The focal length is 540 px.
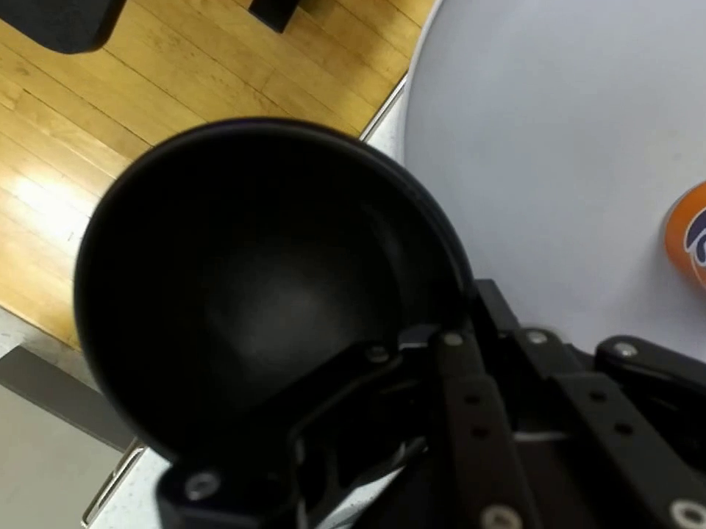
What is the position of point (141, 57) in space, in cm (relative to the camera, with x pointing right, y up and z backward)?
(-43.3, 42.5, -111.8)

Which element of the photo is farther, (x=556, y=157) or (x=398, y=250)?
(x=556, y=157)

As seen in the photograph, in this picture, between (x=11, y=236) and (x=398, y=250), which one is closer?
(x=398, y=250)

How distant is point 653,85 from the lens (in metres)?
0.25

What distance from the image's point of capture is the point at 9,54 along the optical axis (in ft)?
3.70

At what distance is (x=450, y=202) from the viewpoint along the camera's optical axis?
0.28 m

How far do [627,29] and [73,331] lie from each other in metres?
1.46

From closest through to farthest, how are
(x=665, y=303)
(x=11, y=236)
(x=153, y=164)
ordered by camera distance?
1. (x=153, y=164)
2. (x=665, y=303)
3. (x=11, y=236)

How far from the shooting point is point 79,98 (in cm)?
116.0

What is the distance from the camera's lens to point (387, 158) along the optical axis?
154 mm

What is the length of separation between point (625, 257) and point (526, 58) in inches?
4.54

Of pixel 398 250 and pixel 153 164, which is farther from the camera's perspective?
pixel 398 250

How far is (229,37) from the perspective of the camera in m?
1.09

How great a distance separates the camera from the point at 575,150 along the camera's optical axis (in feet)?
0.86

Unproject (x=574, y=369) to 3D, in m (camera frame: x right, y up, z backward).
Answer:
(0.047, -0.022, -0.112)

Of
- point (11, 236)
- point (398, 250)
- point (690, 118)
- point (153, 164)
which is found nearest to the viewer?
point (153, 164)

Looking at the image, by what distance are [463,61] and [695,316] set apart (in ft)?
0.60

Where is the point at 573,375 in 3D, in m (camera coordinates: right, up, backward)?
(0.044, -0.022, -0.106)

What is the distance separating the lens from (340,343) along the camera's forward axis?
213 millimetres

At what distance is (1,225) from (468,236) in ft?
4.41

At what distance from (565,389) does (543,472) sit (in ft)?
0.06

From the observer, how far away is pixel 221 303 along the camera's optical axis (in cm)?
20.1

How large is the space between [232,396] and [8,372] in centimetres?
141.6
